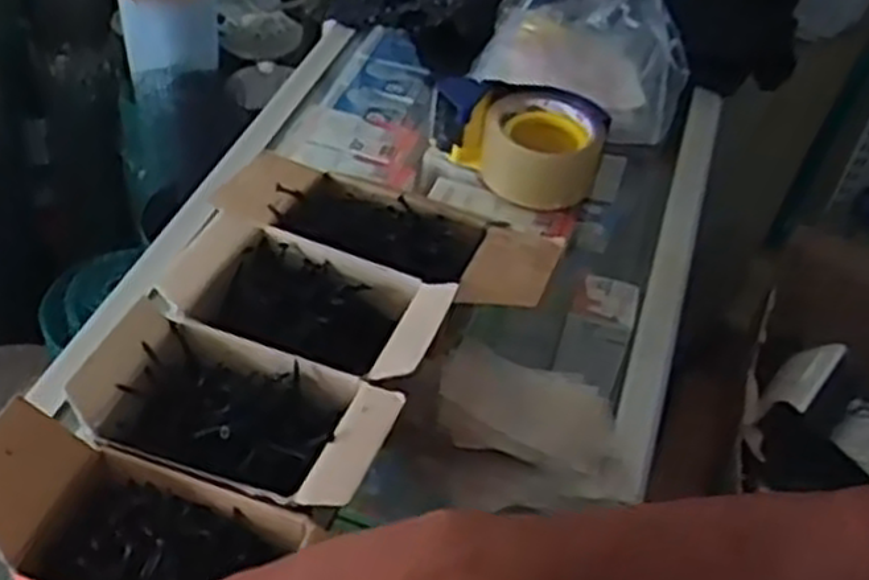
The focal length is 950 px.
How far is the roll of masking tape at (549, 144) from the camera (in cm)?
78.9
